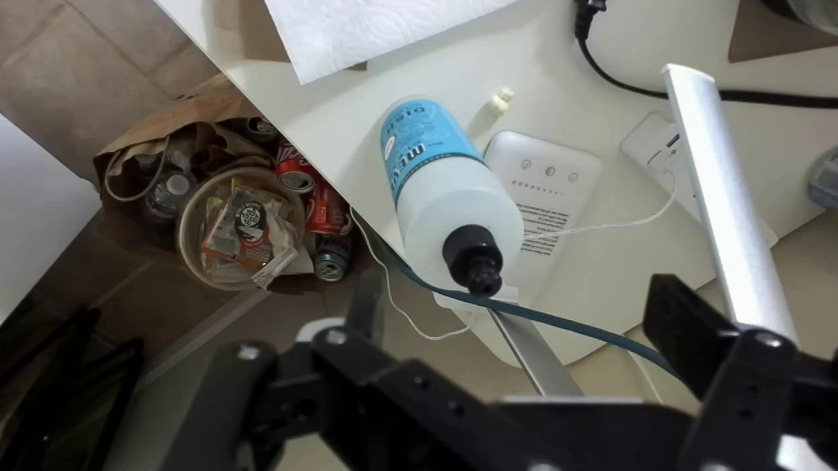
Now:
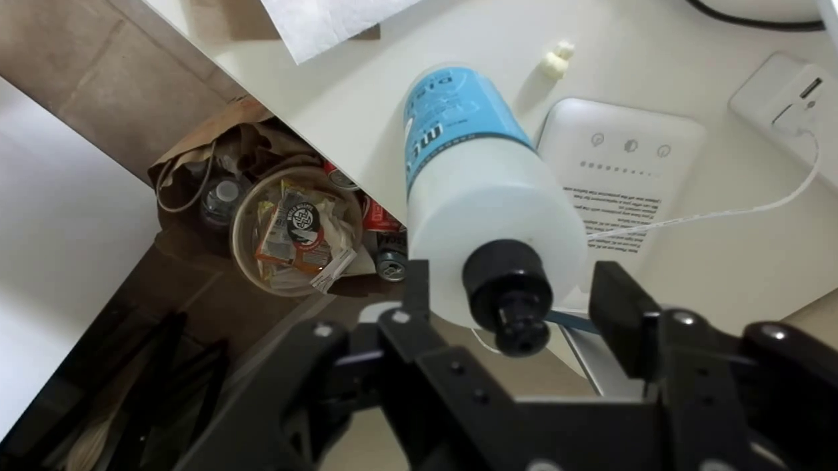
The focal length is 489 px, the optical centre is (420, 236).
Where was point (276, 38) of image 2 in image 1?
[285, 61]
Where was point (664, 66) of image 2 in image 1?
[576, 114]
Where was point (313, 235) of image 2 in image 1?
[259, 232]
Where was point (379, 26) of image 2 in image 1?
[367, 61]
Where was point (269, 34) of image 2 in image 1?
[279, 57]
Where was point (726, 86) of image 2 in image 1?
[618, 133]
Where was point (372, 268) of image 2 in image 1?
[310, 268]
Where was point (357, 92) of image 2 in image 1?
[342, 110]
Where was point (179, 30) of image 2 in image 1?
[199, 45]
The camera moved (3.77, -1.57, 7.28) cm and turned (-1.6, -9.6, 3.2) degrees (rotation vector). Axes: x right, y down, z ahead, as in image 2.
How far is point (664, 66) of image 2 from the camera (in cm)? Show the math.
In image 1: (576, 114)
Lens distortion: small
With the camera's turn undone = (576, 114) rotated by (1.6, 9.6, -3.2) degrees = (666, 78)
Disparity in y = 78 - 66 = 12 px
Pixels from centre = 78 - 236 = -158 px
Depth = (focal length * move down - pixels from centre * move ahead) / disparity = (489 * (-1.57) - (-158) * 7.28) / 12 = (-767.73 - (-1150.24)) / 12 = 382.51 / 12 = 31.9 cm
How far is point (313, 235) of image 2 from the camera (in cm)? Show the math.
In image 1: (259, 232)
Lens distortion: small
With the camera's turn undone = (259, 232) rotated by (1.6, 9.6, -3.2) degrees = (345, 225)
Disparity in x = 345 - 313 = 32 px
Pixels from centre = 345 - 420 = -75 px
Depth = (focal length * move right - pixels from centre * move ahead) / disparity = (489 * 3.77 - (-75) * 7.28) / 32 = (1843.53 - (-546)) / 32 = 2389.53 / 32 = 74.7 cm
